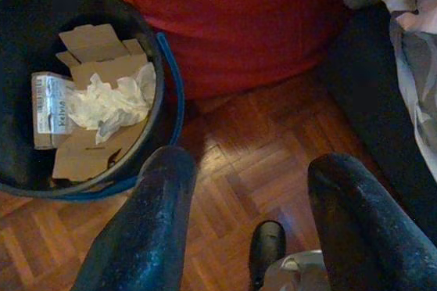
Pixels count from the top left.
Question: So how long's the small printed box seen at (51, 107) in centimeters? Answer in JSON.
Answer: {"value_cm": 12.8}

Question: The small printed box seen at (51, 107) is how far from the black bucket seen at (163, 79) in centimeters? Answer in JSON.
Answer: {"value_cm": 24.8}

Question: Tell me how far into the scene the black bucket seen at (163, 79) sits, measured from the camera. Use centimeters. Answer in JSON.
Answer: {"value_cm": 41.4}

